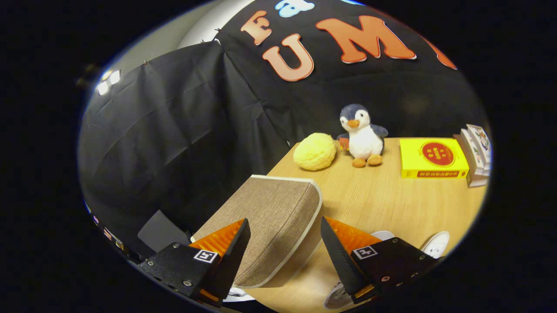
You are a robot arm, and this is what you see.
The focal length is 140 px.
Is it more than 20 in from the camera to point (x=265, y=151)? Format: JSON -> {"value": true}
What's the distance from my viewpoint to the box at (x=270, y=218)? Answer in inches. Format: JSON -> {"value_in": 9}
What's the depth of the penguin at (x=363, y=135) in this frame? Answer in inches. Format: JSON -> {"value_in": 16}
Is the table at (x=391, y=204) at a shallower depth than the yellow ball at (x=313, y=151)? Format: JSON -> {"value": true}
